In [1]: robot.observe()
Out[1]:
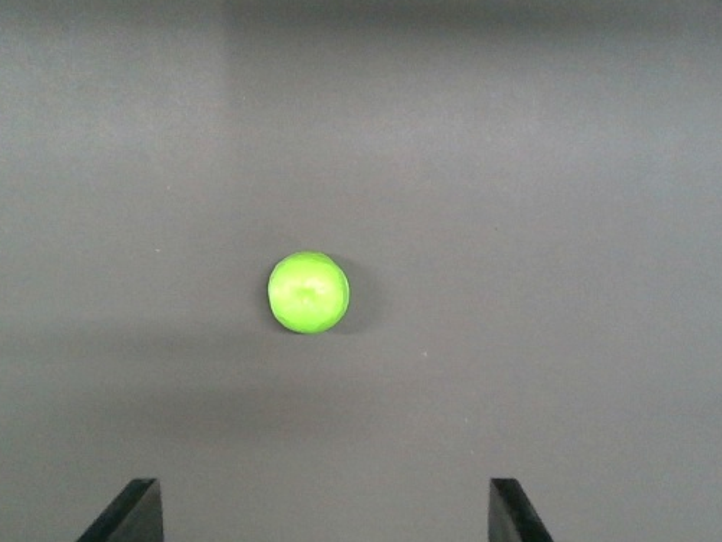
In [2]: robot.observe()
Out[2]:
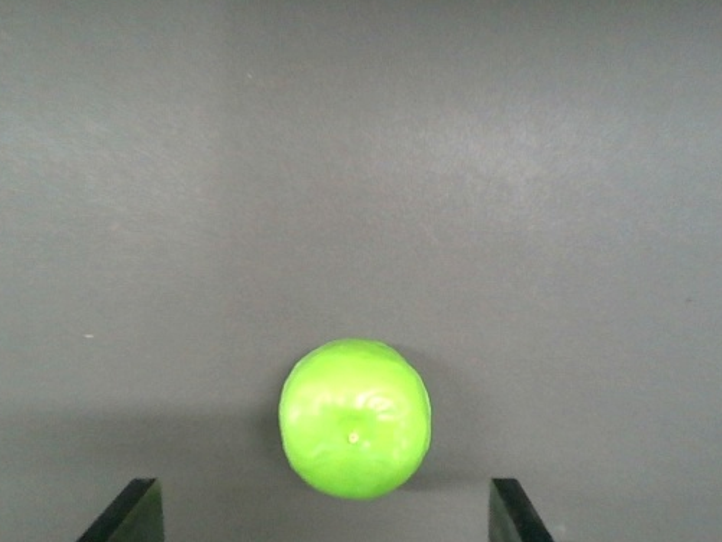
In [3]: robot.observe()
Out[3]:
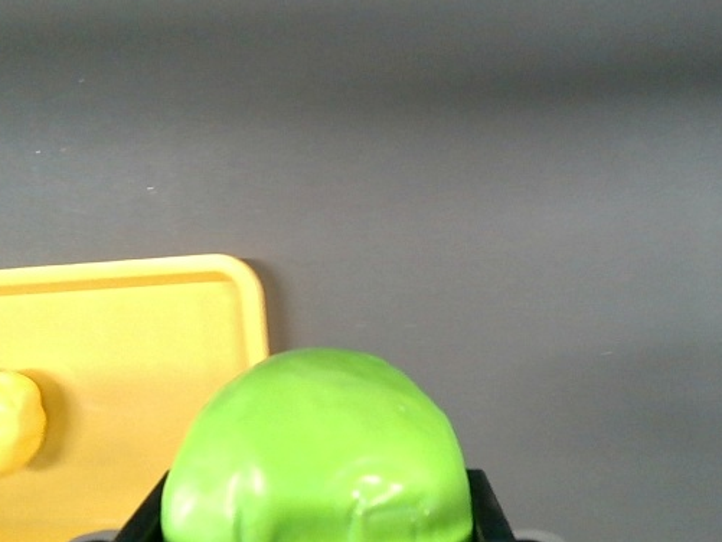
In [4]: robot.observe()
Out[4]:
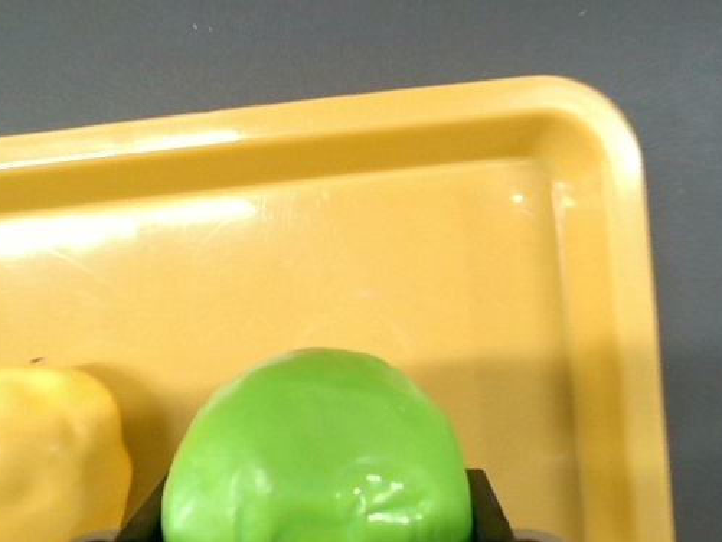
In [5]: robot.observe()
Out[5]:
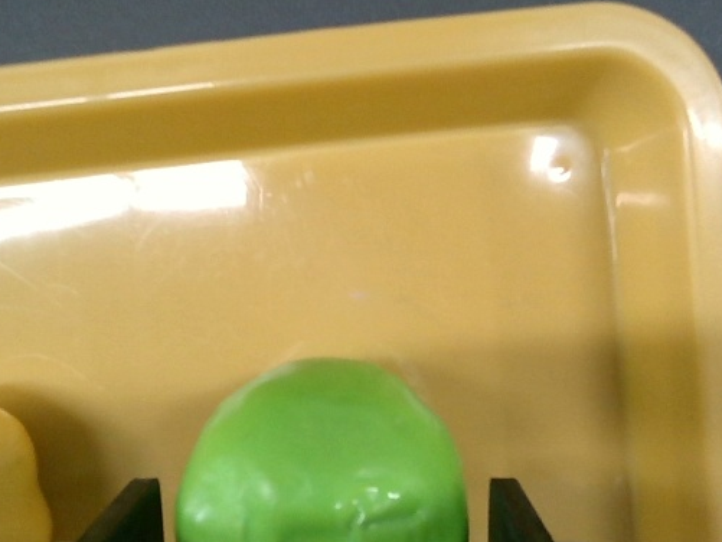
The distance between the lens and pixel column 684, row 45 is 15.3 cm.
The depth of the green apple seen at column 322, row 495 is 11.7 cm.
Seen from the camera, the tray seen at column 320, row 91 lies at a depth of 15.4 cm.
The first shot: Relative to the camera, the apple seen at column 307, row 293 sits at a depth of 50.3 cm.
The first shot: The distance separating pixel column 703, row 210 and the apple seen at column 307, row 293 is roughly 40.2 cm.
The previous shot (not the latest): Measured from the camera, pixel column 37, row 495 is 18.6 cm away.
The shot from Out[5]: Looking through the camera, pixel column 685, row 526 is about 16.5 cm away.
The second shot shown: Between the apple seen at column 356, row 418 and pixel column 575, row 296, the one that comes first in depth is the apple seen at column 356, row 418.
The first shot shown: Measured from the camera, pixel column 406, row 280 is 57.0 cm away.
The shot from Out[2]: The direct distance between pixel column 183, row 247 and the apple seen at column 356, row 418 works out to 14.3 cm.
